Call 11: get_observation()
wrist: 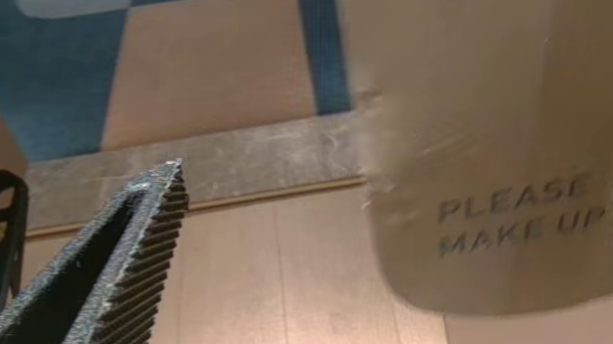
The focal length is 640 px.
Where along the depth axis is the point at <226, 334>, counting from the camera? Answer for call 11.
Roughly 1.18 m
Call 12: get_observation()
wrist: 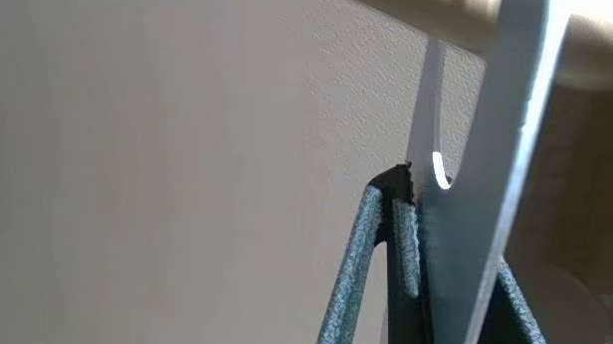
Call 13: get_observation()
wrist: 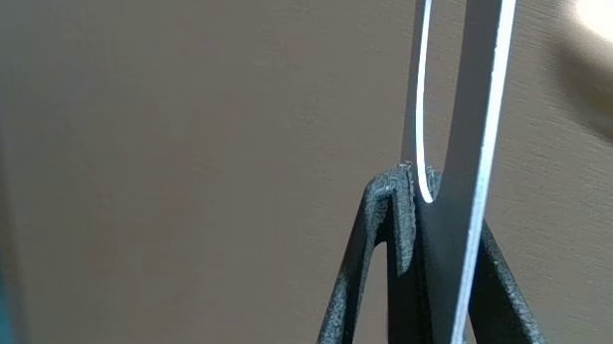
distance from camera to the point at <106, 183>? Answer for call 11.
Roughly 1.53 m
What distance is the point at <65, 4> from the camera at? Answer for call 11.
Roughly 2.25 m
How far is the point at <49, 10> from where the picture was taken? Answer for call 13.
Roughly 0.54 m
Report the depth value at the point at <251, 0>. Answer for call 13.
Roughly 0.28 m
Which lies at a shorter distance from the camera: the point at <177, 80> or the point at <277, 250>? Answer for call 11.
The point at <277, 250>
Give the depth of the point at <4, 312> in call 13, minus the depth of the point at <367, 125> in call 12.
1.25 m
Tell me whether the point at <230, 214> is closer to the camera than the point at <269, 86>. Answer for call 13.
No
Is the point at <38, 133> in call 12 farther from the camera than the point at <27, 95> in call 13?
No
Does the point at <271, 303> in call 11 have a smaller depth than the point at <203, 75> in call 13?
No
